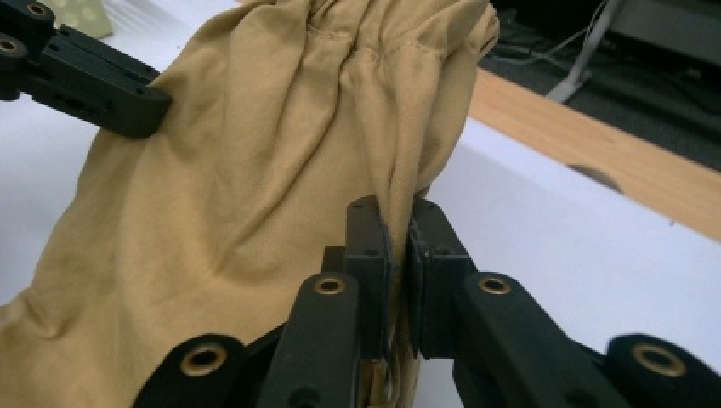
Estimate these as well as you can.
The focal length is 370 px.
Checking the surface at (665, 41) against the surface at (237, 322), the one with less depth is the surface at (237, 322).
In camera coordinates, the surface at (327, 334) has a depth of 56 millimetres.
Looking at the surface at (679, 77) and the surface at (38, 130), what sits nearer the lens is the surface at (38, 130).
